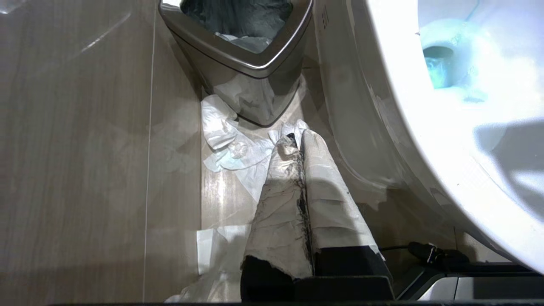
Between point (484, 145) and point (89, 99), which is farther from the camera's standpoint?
point (484, 145)

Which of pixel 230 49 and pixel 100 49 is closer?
pixel 100 49

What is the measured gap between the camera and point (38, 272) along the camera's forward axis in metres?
0.22

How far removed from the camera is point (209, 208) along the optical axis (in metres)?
0.65

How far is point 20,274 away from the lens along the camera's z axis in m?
0.20

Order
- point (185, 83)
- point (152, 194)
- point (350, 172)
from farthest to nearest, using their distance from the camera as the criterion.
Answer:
point (350, 172) > point (185, 83) > point (152, 194)

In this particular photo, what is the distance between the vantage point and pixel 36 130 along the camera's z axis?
0.22 metres

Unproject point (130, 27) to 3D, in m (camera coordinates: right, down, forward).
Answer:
(-0.199, -0.179, 0.380)

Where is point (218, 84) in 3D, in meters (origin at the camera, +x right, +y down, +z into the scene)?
(-0.113, -0.146, 0.562)

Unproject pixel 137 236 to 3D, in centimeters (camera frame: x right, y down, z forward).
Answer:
(-18.2, 10.7, 36.5)

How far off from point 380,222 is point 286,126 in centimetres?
32.2

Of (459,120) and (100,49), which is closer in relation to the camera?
(100,49)

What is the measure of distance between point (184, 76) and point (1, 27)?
0.40m

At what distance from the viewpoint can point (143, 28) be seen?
1.382ft

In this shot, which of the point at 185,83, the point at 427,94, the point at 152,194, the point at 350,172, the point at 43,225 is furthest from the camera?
the point at 350,172

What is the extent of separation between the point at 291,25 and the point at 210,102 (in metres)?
0.31

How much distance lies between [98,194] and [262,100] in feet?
1.08

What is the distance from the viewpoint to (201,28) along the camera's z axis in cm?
43.7

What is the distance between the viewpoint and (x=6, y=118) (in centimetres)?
19.6

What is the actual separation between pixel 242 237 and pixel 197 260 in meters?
0.11

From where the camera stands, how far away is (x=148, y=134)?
416 millimetres

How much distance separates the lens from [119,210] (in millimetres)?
328

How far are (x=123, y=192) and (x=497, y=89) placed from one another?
57.4 cm
